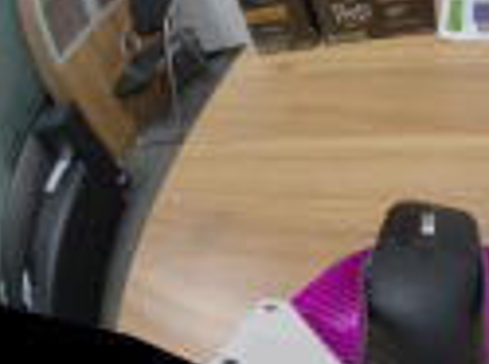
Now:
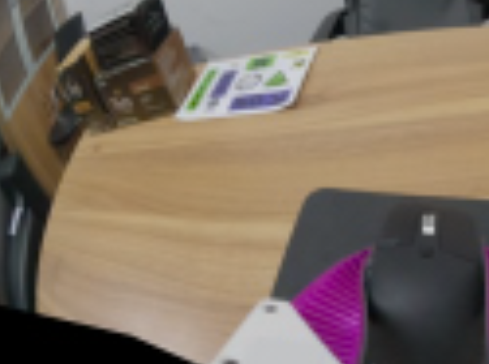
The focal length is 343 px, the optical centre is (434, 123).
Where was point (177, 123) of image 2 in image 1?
[443, 41]
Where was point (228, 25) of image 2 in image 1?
out of view
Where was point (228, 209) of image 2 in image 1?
out of view
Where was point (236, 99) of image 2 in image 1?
out of view
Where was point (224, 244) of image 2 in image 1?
out of view
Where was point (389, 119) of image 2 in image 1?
out of view
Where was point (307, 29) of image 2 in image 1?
out of view
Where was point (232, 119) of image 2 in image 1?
out of view
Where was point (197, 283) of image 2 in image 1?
out of view
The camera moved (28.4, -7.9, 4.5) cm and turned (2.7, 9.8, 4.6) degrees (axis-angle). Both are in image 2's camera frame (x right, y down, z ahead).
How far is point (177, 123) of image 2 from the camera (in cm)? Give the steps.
In image 1: (443, 41)
Lens distortion: too large to triangulate
Depth by eye ≈ 37.1 cm
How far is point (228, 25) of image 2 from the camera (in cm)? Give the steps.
In image 1: out of view, so can't triangulate
Depth by eye ≈ 147.9 cm
